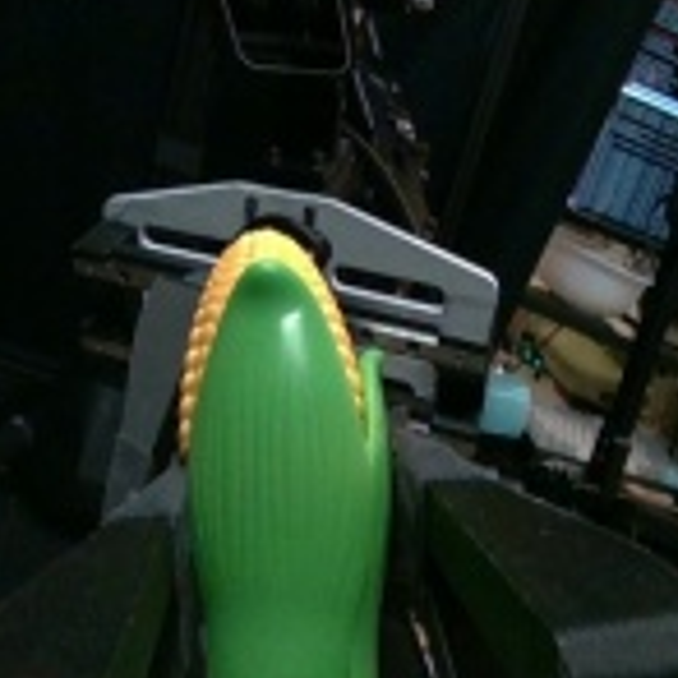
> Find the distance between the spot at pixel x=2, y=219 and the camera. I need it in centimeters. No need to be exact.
75
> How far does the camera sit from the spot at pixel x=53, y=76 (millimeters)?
722
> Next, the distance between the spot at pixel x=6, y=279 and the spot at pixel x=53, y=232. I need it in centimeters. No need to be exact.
7
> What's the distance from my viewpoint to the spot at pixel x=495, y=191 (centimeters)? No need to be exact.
90
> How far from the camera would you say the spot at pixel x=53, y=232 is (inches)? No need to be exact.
30
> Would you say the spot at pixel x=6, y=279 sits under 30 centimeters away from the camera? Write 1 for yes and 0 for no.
0
